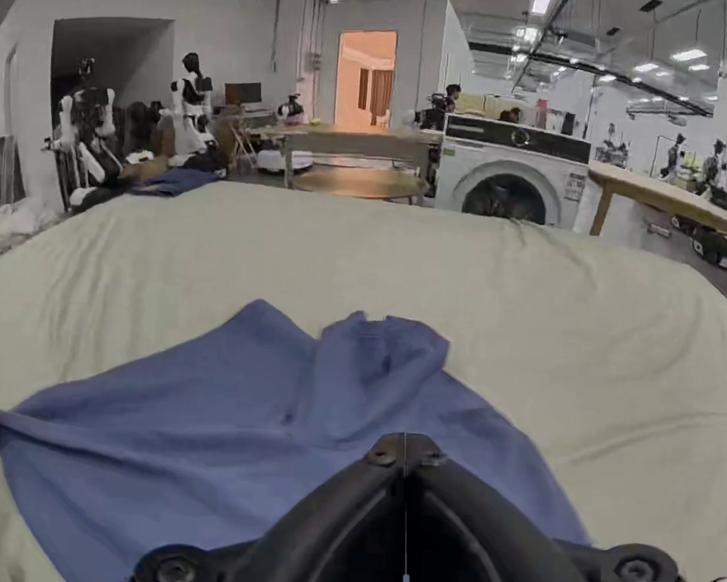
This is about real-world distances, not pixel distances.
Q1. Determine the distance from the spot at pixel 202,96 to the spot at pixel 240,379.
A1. distance from the spot at pixel 202,96 to the spot at pixel 240,379 is roughly 3984 mm

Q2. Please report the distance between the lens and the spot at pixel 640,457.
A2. The range from the camera to the spot at pixel 640,457 is 229 mm.

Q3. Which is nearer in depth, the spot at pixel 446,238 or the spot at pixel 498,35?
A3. Comparing the spot at pixel 446,238 with the spot at pixel 498,35, the nearer to the camera is the spot at pixel 446,238.

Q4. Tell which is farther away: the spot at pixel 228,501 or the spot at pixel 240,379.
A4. Checking the spot at pixel 228,501 against the spot at pixel 240,379, the farther from the camera turns out to be the spot at pixel 240,379.

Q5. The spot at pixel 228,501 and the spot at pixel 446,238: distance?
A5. The distance separating the spot at pixel 228,501 and the spot at pixel 446,238 is roughly 633 mm.

